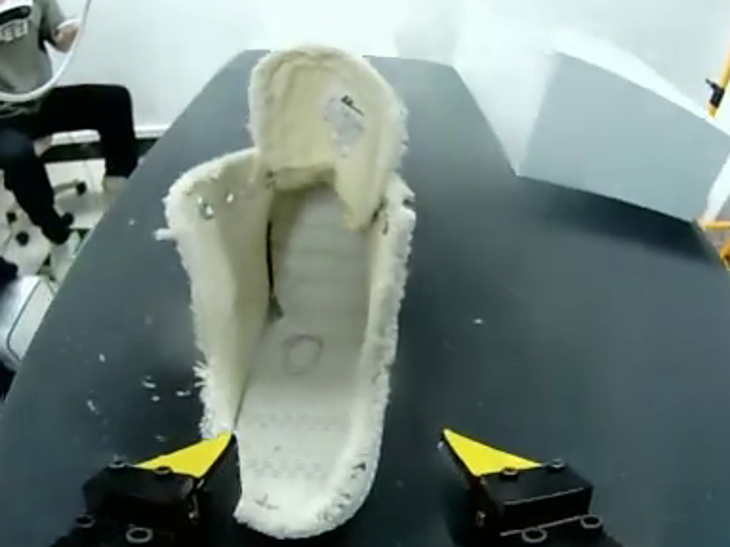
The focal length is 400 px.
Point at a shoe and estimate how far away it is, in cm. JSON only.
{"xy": [300, 281], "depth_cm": 24.4}
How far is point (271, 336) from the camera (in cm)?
21.6
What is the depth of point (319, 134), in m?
0.197
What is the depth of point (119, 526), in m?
0.066
